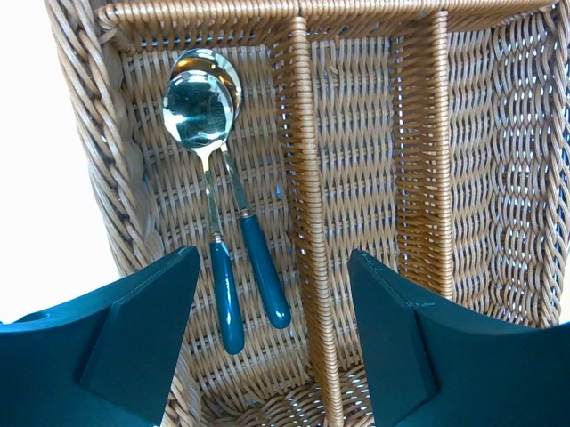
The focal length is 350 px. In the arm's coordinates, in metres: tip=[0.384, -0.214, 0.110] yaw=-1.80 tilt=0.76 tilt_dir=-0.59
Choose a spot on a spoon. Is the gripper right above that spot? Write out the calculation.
Spoon: at (197, 101)
Where the gripper would land: (234, 219)
Error right in the image ≈ -0.024 m
Error up in the image ≈ 0.069 m
Image right, in the arm's axes = (cos(yaw), sin(yaw)) = (cos(-1.80), sin(-1.80)) = (-0.227, -0.974)
Image up, in the arm's axes = (-sin(yaw), cos(yaw)) = (0.974, -0.227)
Move = error right × image right + error up × image up = -0.024 × (-0.227, -0.974) + 0.069 × (0.974, -0.227) = (0.073, 0.008) m
Goal = tip + move = (0.384, -0.214) + (0.073, 0.008) = (0.457, -0.206) m
Length of the move = √(0.073² + 0.008²) = 0.073 m
Lined up (within 0.02 m)? 0.073 ≥ 0.02, so no
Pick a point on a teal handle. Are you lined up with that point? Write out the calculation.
Teal handle: at (270, 286)
Where the gripper would land: (234, 219)
Error right in the image ≈ 0.020 m
Error up in the image ≈ -0.043 m
Image right, in the arm's axes = (cos(yaw), sin(yaw)) = (cos(-1.80), sin(-1.80)) = (-0.227, -0.974)
Image up, in the arm's axes = (-sin(yaw), cos(yaw)) = (0.974, -0.227)
Move = error right × image right + error up × image up = 0.020 × (-0.227, -0.974) + (-0.043) × (0.974, -0.227) = (-0.046, -0.010) m
Goal = tip + move = (0.384, -0.214) + (-0.046, -0.010) = (0.338, -0.224) m
Length of the move = √((-0.046)² + (-0.010)²) = 0.047 m
Lined up (within 0.02 m)? 0.047 ≥ 0.02, so no
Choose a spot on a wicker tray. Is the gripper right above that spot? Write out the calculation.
Wicker tray: at (401, 133)
Where the gripper would land: (234, 219)
Error right in the image ≈ 0.114 m
Error up in the image ≈ 0.057 m
Image right, in the arm's axes = (cos(yaw), sin(yaw)) = (cos(-1.80), sin(-1.80)) = (-0.227, -0.974)
Image up, in the arm's axes = (-sin(yaw), cos(yaw)) = (0.974, -0.227)
Move = error right × image right + error up × image up = 0.114 × (-0.227, -0.974) + 0.057 × (0.974, -0.227) = (0.030, -0.124) m
Goal = tip + move = (0.384, -0.214) + (0.030, -0.124) = (0.414, -0.338) m
Length of the move = √(0.030² + (-0.124)²) = 0.128 m
Lined up (within 0.02 m)? 0.128 ≥ 0.02, so no
